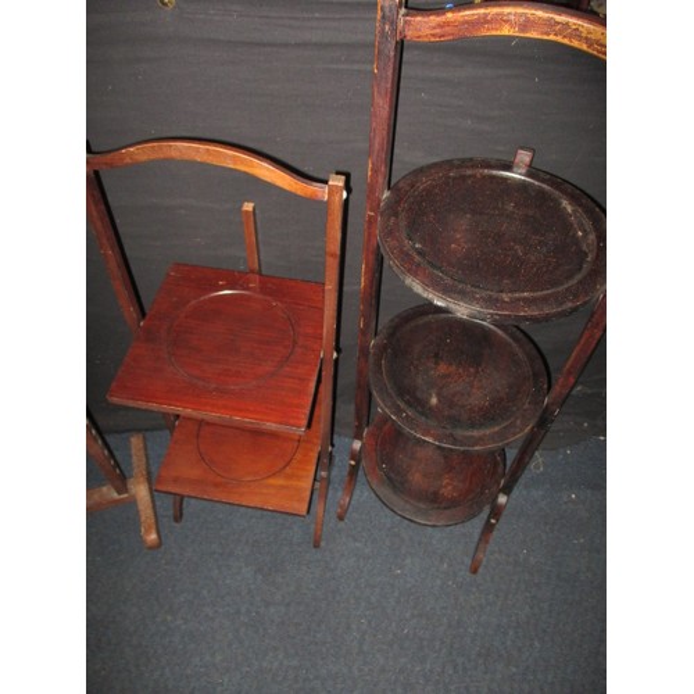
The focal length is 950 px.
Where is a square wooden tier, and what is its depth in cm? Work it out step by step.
Position in the image: (228, 350)
Endpoints: (122, 364), (319, 342)
Size in the image = √((319 − 122)² + (364 − 342)²) = 198 px
Real size ≈ 27.3 cm
Depth = focal length × real size / size in the image = 950 × 27.3 / 198 = 131.0 cm
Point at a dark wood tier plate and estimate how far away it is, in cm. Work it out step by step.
Position in the image: (496, 240)
Endpoints: (382, 215), (604, 265)
Size in the image = √((604 − 382)² + (265 − 215)²) = 228 px
Real size ≈ 27.3 cm
Depth = focal length × real size / size in the image = 950 × 27.3 / 228 = 113.8 cm
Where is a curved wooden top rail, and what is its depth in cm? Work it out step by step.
Position in the image: (214, 158)
Endpoints: (89, 156), (325, 183)
Size in the image = √((325 − 89)² + (183 − 156)²) = 238 px
Real size ≈ 27.5 cm
Depth = focal length × real size / size in the image = 950 × 27.5 / 238 = 109.8 cm
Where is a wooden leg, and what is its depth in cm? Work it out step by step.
Position in the image: (543, 422)
Endpoints: (471, 572), (604, 294)
Size in the image = √((604 − 471)² + (572 − 294)²) = 308 px
Real size ≈ 40.4 cm
Depth = focal length × real size / size in the image = 950 × 40.4 / 308 = 124.6 cm
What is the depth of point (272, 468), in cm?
149.7
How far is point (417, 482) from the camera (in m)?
1.546
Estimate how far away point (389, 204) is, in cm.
116.7
